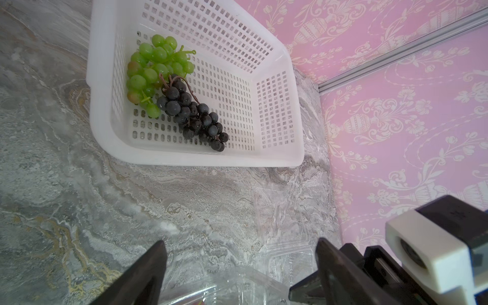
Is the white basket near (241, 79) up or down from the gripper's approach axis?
up

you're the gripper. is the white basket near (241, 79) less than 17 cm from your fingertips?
no

